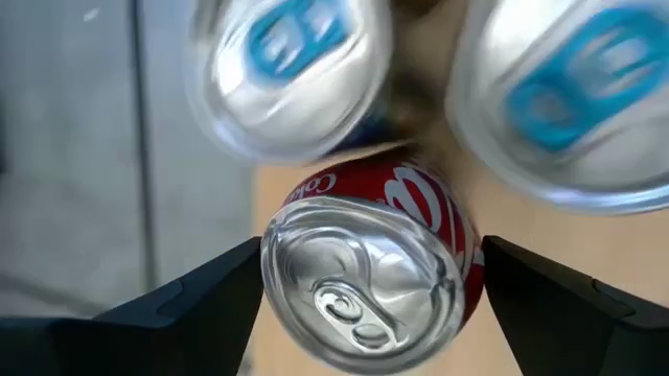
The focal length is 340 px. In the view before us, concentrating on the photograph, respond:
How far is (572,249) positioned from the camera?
6.88 inches

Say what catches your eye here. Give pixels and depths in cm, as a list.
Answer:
- red cola can [368,260]: 8.5 cm

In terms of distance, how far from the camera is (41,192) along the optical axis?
195.4cm

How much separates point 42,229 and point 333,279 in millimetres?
2646

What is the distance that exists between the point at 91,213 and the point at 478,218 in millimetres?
2172

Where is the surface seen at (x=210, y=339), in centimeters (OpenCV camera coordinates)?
(-2.7, 3.1, 7.1)

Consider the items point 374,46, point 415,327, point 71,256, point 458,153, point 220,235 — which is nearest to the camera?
point 374,46

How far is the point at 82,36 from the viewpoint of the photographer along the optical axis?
63.72 inches

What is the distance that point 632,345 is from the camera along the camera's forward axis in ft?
0.179

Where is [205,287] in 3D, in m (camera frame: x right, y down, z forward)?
(-0.028, 0.020, 0.070)

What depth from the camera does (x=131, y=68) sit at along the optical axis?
1539mm

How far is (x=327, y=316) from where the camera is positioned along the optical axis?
93 millimetres

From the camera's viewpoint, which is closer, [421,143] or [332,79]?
[332,79]

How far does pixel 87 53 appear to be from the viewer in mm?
1626

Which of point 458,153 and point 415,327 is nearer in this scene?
point 415,327

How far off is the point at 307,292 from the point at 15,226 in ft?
9.414

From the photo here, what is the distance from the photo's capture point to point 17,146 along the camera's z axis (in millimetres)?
1948

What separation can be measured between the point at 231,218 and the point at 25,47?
152.1 centimetres
